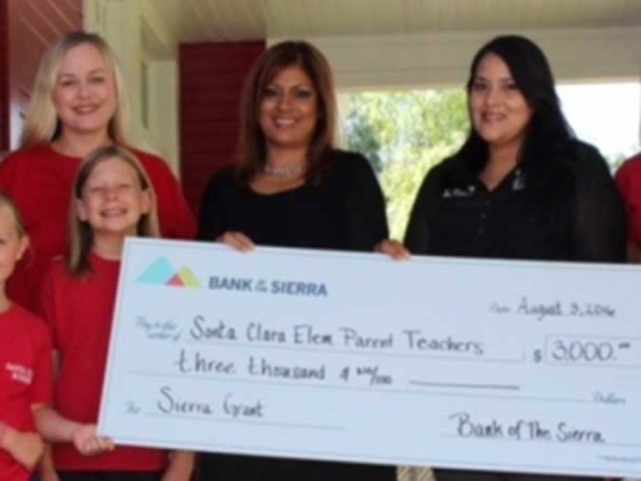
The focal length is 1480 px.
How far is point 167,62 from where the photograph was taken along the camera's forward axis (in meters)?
10.4

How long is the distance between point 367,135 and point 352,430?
17467mm

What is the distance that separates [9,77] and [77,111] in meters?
2.65

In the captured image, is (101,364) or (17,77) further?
(17,77)

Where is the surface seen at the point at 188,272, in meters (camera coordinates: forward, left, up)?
(3.45, 0.30, -0.07)

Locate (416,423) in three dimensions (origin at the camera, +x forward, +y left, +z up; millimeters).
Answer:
(3317, -216, -411)

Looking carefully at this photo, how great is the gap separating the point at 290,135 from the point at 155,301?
0.50m

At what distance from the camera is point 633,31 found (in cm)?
1013

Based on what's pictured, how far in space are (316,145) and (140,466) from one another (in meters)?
0.86

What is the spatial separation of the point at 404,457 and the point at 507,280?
454 mm

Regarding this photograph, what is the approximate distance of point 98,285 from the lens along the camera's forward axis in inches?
135

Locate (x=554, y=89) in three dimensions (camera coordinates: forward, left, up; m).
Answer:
(3.27, -0.52, 0.34)

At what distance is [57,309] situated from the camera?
3392 millimetres

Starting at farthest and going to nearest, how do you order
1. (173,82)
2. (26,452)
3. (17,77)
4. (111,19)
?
1. (173,82)
2. (111,19)
3. (17,77)
4. (26,452)

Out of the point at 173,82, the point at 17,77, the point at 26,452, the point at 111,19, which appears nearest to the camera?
the point at 26,452

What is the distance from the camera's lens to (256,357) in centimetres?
343

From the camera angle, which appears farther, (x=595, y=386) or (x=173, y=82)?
(x=173, y=82)

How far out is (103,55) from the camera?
369 cm

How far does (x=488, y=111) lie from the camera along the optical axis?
324cm

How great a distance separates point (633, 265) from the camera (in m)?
3.29

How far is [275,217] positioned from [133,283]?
367mm

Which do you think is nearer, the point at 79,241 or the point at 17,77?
the point at 79,241

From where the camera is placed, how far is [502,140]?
3.26 metres
